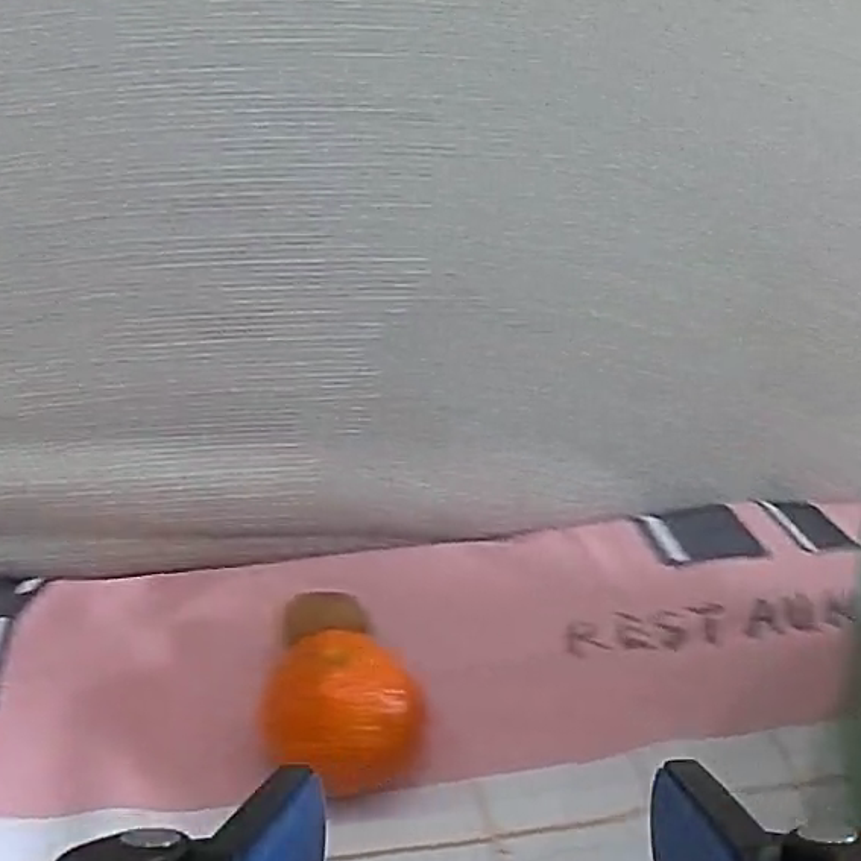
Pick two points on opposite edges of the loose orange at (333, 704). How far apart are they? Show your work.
Physical size ≈ 4.4 cm
Edges: (275, 667), (412, 755)
Apparent size = √((412 - 275)² + (755 - 667)²) = 163 px
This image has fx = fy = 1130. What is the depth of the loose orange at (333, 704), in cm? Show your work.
Distance from the camera = focal length × physical size / apparent size = 1130 × 4.4 / 163 = 30.5 cm
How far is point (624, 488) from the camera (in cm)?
42.9
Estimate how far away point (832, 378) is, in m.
0.431
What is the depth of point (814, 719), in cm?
34.4
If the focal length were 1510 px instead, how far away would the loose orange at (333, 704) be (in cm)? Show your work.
Distance from the camera = focal length × physical size / apparent size = 1510 × 4.4 / 163 = 40.8 cm
